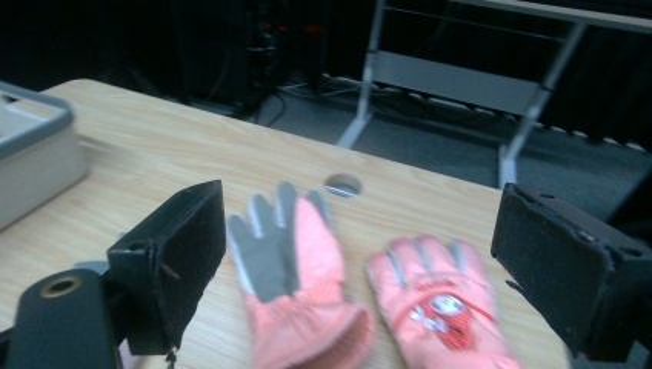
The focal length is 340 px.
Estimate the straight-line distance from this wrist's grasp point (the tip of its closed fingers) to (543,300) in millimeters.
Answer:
59

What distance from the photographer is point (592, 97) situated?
1.722 meters

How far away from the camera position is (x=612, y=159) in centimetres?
172.3

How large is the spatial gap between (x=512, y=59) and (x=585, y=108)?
611mm

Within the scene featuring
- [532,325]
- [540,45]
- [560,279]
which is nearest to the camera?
[560,279]

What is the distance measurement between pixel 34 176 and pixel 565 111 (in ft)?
7.286

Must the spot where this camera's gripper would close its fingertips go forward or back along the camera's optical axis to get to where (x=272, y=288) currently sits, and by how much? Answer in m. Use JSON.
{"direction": "forward", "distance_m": 0.168}

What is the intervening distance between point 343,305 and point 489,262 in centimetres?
19.9

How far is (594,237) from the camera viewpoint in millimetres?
63

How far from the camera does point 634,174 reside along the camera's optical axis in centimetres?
163.0

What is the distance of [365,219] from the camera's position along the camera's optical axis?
0.403 m

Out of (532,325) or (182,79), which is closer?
(532,325)

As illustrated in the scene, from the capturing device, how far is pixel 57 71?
1.323 m

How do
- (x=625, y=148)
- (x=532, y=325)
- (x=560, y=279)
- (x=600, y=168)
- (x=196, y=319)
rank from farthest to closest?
(x=625, y=148), (x=600, y=168), (x=532, y=325), (x=196, y=319), (x=560, y=279)

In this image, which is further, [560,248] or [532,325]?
[532,325]

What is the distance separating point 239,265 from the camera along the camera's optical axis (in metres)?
0.305

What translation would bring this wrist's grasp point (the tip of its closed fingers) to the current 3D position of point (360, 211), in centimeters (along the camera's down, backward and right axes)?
(2.7, -30.0, 3.4)

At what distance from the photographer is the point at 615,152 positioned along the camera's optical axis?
1774 mm

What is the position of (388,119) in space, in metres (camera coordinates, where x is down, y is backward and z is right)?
(-0.359, -1.847, 0.347)

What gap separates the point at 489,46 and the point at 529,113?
35.7cm

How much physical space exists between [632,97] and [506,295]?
6.471 feet

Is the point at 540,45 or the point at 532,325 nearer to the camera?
the point at 532,325

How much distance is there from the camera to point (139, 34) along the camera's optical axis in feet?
4.702

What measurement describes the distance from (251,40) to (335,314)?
1.519 metres

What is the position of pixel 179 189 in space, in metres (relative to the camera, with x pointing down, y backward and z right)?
(0.007, -0.415, -0.182)

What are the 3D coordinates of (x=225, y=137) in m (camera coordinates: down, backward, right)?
(-0.071, -0.511, -0.153)

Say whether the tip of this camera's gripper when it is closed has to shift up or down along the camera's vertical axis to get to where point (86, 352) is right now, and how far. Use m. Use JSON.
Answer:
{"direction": "down", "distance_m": 0.017}
